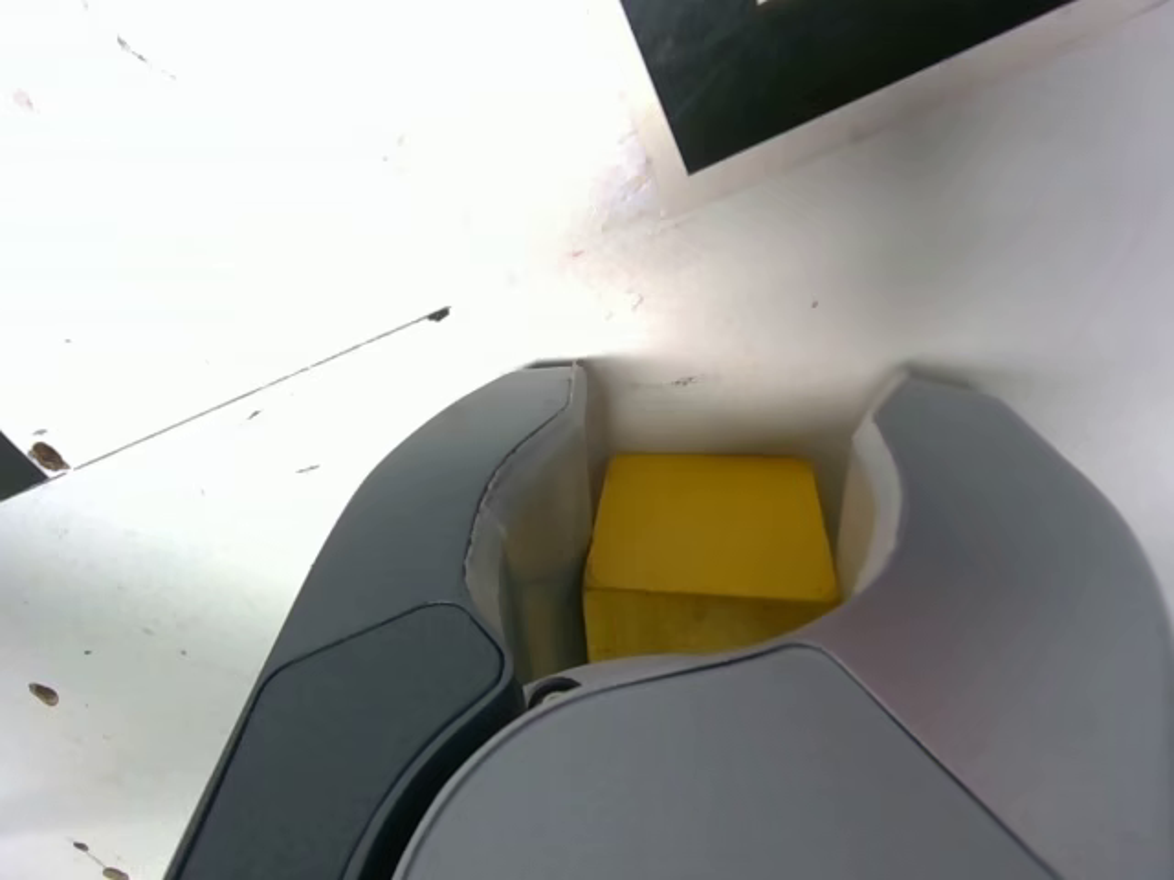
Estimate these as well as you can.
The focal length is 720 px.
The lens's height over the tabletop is 5 in.
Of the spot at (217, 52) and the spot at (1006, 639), the spot at (217, 52) is lower.
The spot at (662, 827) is 4 in above the tabletop.
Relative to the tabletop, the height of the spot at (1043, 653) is 3 in.
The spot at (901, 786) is 4 in above the tabletop.
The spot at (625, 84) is 0 in above the tabletop.
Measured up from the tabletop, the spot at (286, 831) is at 4 in.
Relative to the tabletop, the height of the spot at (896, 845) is 4 in.
